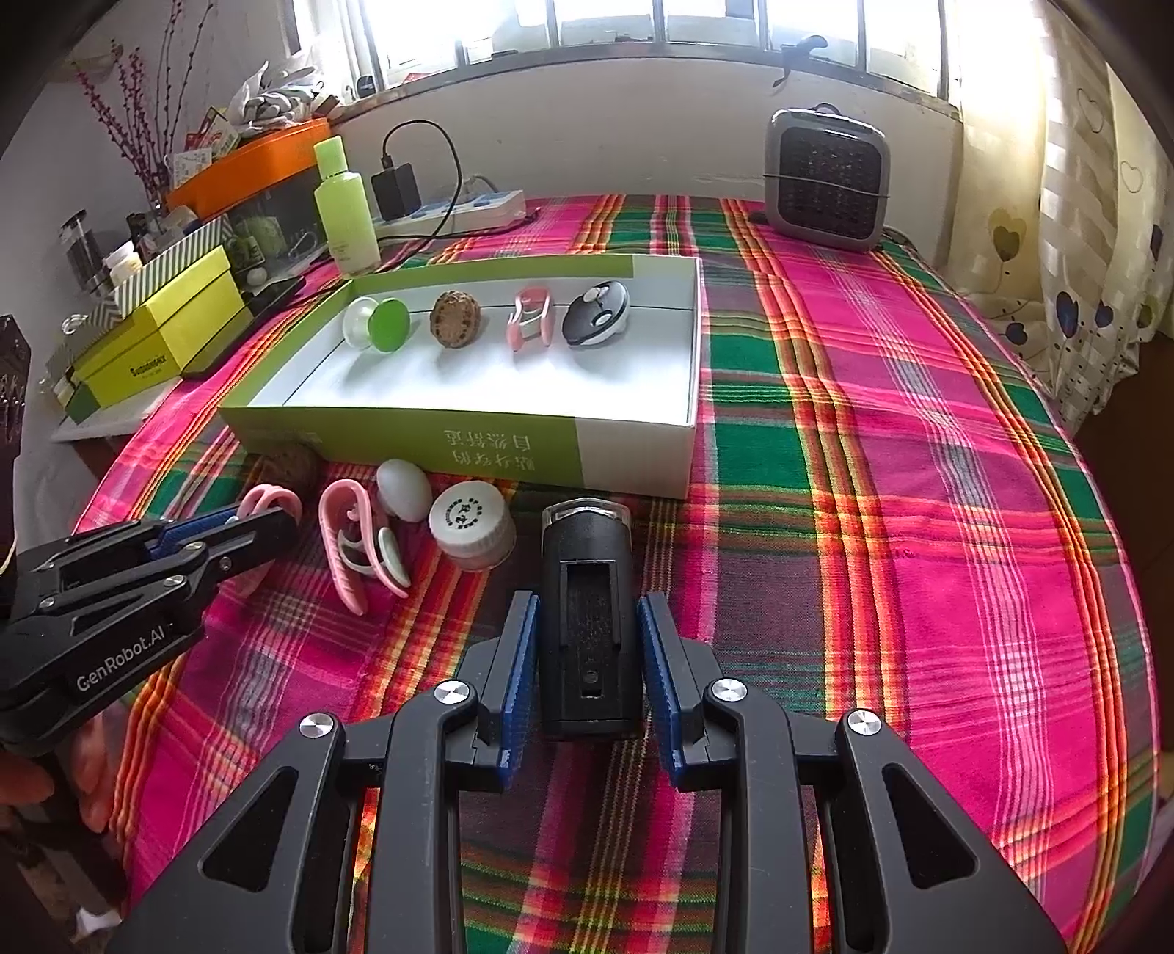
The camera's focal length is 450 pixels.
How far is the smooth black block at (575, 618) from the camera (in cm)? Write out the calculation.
Physical size ≈ 2.4 cm
Edges: (539, 619), (636, 618)
Apparent size = √((636 − 539)² + (619 − 618)²) = 97 px
Depth = focal length × physical size ÷ apparent size = 450 × 2.4 ÷ 97 = 11.1 cm
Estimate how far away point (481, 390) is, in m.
0.22
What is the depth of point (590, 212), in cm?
42.1
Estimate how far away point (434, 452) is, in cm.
17.0
